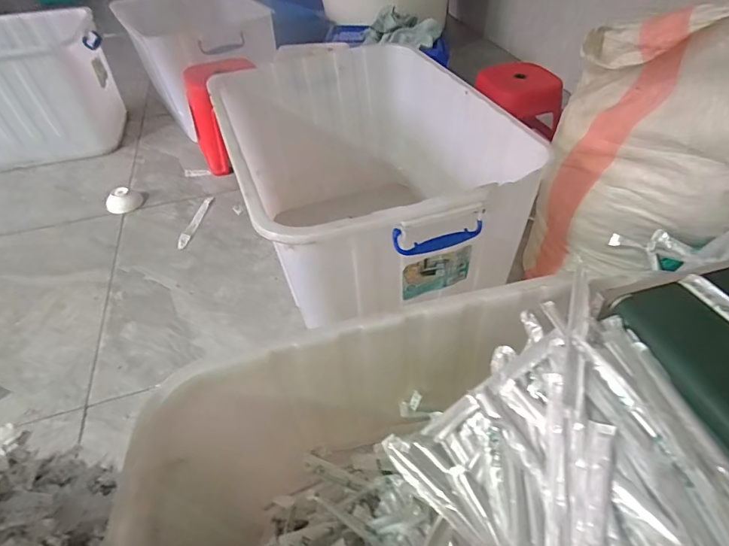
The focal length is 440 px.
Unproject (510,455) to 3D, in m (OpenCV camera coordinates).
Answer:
(0.177, 0.219, 0.515)

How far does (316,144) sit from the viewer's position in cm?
138.8

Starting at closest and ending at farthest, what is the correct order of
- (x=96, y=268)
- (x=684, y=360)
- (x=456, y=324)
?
(x=684, y=360) → (x=456, y=324) → (x=96, y=268)

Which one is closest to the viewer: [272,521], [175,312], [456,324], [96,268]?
[456,324]

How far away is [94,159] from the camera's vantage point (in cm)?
194.1

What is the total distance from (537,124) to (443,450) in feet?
4.08

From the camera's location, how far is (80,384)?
3.661 ft

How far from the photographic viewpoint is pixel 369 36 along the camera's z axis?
6.074 feet

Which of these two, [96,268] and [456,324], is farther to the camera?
[96,268]

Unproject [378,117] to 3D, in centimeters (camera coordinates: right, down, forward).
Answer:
(4.9, -48.7, 138.8)

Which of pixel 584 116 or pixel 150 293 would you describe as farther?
pixel 150 293

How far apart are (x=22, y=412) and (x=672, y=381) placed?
125.1cm

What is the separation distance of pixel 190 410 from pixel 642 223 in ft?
2.98

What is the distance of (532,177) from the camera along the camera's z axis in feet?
2.58

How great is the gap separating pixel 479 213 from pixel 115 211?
128.0 centimetres

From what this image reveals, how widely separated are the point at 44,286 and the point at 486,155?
126.4 centimetres

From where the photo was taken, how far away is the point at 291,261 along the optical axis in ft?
2.68

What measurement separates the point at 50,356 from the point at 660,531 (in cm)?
131.6

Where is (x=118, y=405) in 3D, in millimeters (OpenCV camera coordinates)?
(-571, 312, 1114)

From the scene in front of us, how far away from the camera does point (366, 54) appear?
49.97 inches

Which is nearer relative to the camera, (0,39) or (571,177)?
(571,177)

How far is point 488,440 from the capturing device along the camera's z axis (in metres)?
0.53

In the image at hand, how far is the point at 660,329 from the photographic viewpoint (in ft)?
1.72
